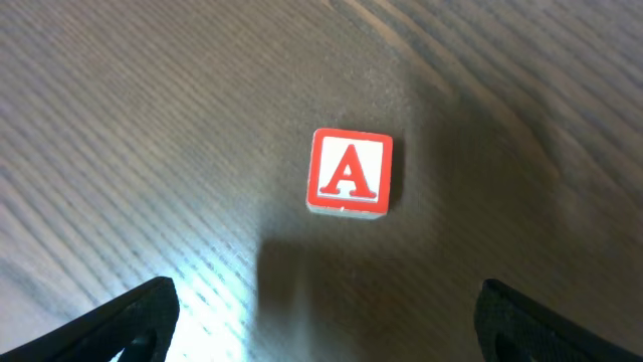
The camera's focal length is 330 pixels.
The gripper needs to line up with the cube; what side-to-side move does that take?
1.1 cm to the right, roughly.
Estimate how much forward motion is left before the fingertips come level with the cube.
Roughly 4.4 cm ahead of the tips.
